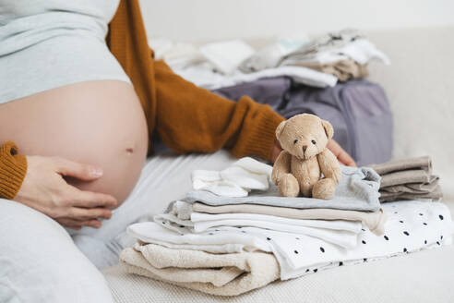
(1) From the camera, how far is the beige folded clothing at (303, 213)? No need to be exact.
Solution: 84 cm
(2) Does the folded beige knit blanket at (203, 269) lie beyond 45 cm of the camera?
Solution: yes
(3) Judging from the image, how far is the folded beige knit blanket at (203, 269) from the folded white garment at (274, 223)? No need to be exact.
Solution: 11 cm
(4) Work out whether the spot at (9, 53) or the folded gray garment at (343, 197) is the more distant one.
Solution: the spot at (9, 53)
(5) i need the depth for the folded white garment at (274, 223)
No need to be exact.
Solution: 85 cm
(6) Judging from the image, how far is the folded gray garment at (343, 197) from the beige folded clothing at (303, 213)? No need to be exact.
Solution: 7 cm
